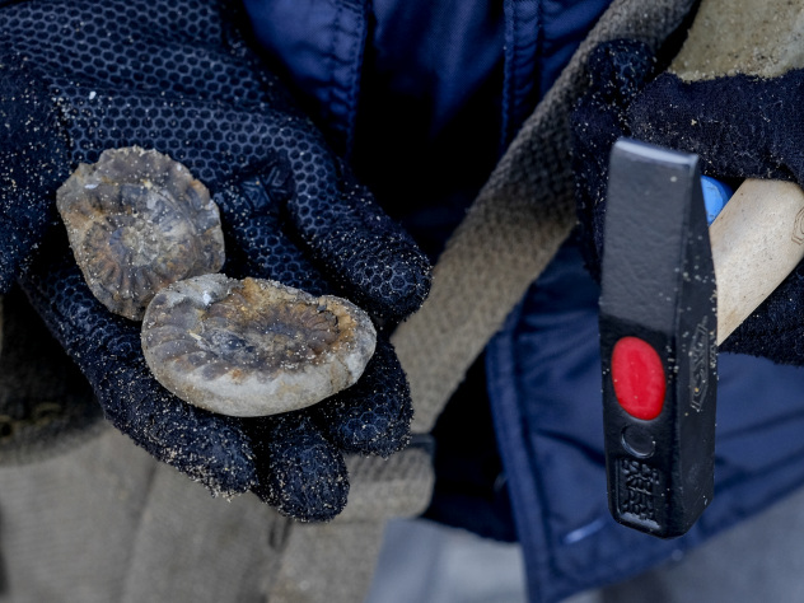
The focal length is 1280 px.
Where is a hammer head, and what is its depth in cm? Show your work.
Position in the image: (657, 341)
Endpoints: (653, 146), (660, 536)
Size in pixels = √((660 - 653)² + (536 - 146)²) = 390 px
Actual size ≈ 9.3 cm
Depth = focal length × actual size / size in pixels = 1280 × 9.3 / 390 = 30.5 cm
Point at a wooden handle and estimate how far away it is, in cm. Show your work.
Position in the image: (758, 246)
Endpoints: (718, 341), (788, 182)
Size in pixels = √((788 - 718)² + (341 - 182)²) = 174 px
Actual size ≈ 4.5 cm
Depth = focal length × actual size / size in pixels = 1280 × 4.5 / 174 = 33.1 cm
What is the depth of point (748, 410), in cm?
46.4
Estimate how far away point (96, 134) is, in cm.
38.8
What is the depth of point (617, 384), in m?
0.32
